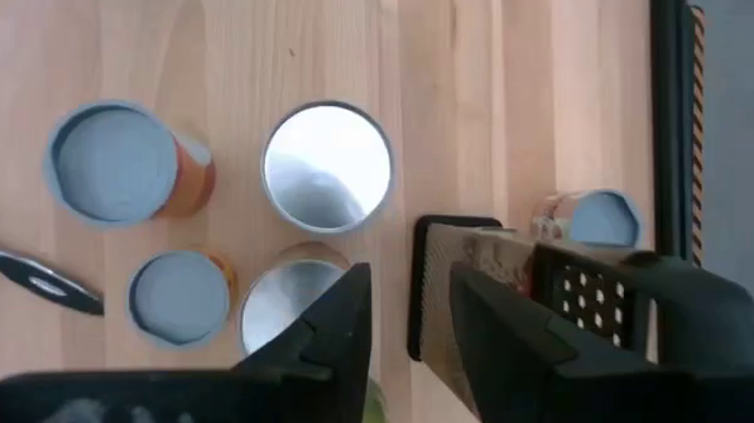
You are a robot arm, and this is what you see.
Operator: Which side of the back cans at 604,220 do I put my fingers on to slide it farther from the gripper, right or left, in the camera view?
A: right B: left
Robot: B
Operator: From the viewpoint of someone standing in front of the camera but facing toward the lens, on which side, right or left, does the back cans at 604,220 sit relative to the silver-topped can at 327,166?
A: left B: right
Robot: A
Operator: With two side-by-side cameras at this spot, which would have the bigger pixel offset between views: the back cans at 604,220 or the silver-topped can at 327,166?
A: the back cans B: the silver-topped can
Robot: B
